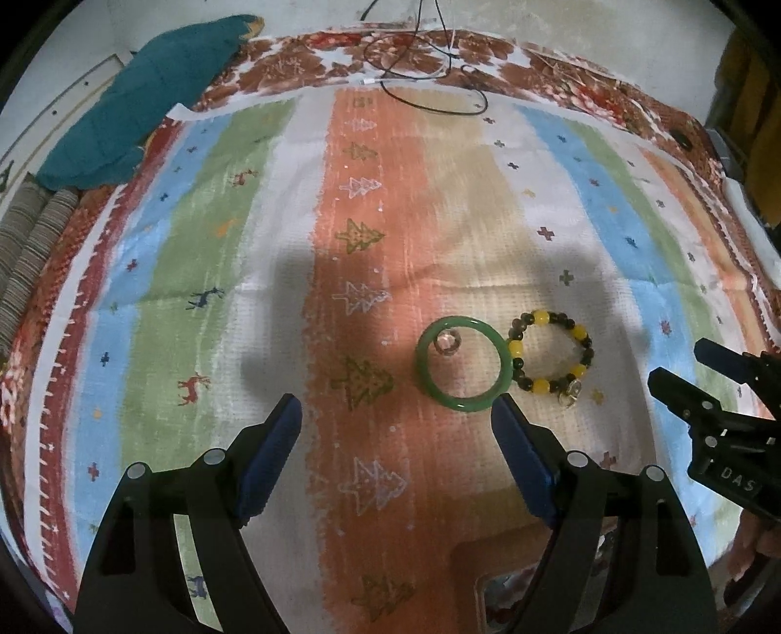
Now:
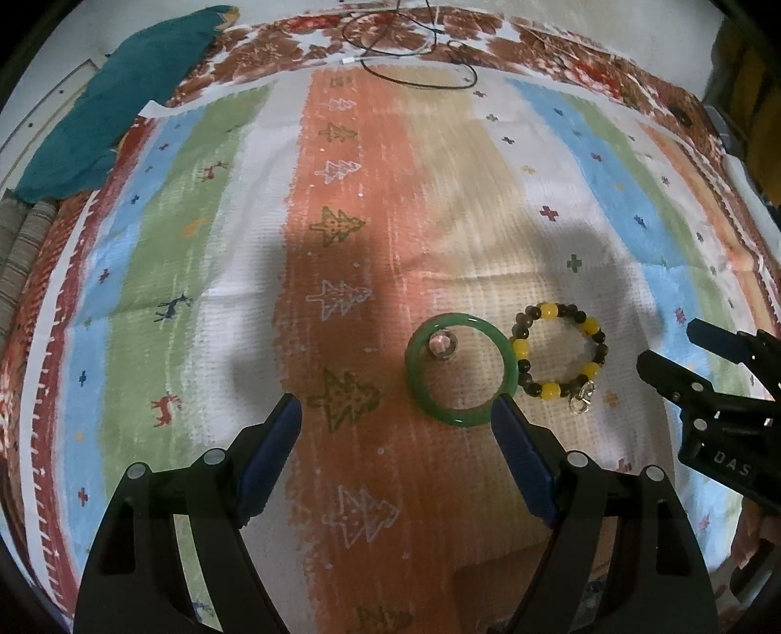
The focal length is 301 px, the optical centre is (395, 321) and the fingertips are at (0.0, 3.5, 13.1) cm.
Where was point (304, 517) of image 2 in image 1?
[321, 486]
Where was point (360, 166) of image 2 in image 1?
[380, 184]
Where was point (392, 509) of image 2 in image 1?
[400, 481]
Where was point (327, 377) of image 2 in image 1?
[349, 364]
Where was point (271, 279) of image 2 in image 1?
[300, 278]
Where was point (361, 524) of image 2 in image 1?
[373, 493]
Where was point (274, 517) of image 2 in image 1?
[292, 487]
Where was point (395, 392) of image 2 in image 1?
[407, 380]
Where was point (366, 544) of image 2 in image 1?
[376, 513]
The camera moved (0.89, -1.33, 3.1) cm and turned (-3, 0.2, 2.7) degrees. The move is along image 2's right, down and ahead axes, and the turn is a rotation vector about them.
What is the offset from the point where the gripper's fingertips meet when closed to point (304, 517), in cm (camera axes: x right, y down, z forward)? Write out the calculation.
Same point in image 1: (321, 486)
Lens distortion: too large to triangulate
Depth: about 13.8 cm
Right of the camera: about -5.1 cm
Down from the camera: about 11.1 cm
Offset = (right, down, depth) - fingertips = (-5.1, 11.1, 13.8) - (0.0, 3.5, 13.1) = (-5.1, 7.6, 0.7) cm
If I closed now, would that point be between the fingertips? no
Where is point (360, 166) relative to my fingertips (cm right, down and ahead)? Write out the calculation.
Same point in image 1: (380, 184)
Lens distortion: too large to triangulate
Depth: about 24.6 cm
Right of the camera: about -3.2 cm
Down from the camera: about -14.2 cm
Offset = (right, down, depth) - fingertips = (-3.2, -14.2, 24.6) - (0.0, 3.5, 13.1) = (-3.2, -17.7, 11.5) cm
If I closed now, would that point be between the fingertips? no
